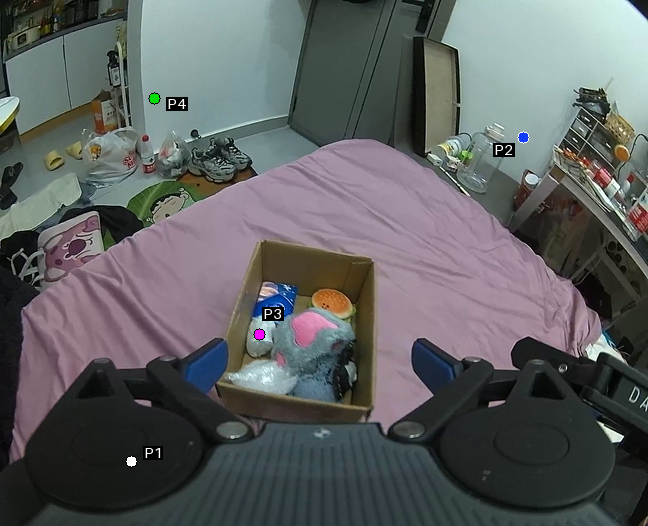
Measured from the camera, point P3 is 34.8 cm away.
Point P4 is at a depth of 103.8 cm.
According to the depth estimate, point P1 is 4.3 cm from the camera.
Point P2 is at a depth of 90.2 cm.
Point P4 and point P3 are 127.8 cm apart.
